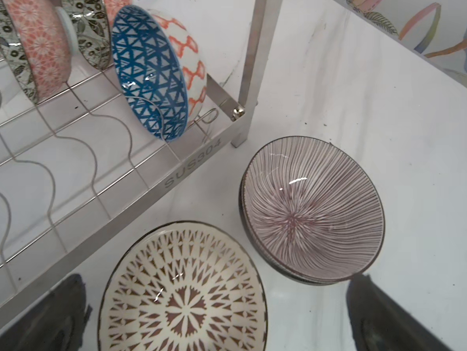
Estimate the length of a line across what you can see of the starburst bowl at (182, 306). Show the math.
Physical size ≈ 11.3 cm
Edges: (101, 302), (265, 302)
Size in pixels = 265 - 101 = 164 px
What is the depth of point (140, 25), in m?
0.254
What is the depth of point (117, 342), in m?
0.179
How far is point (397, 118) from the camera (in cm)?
35.5
